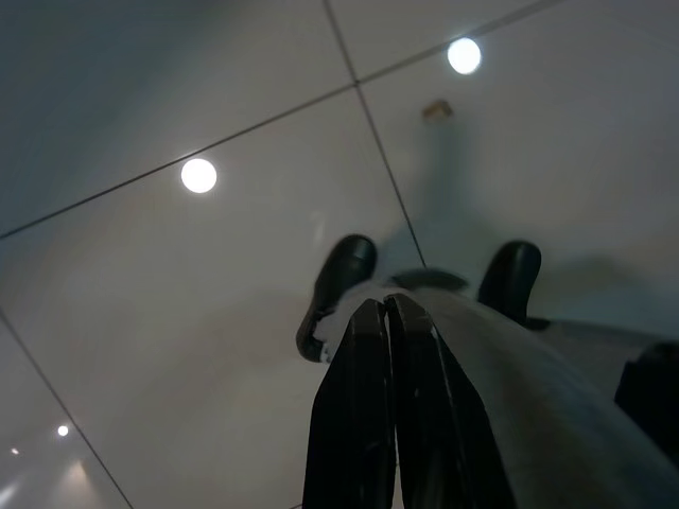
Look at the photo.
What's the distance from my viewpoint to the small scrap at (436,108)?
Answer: 24.7 inches
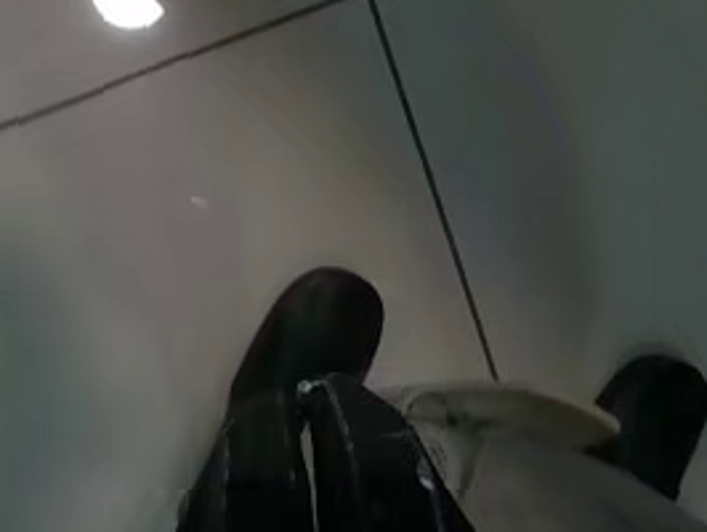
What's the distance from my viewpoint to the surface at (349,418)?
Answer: 3.7 inches
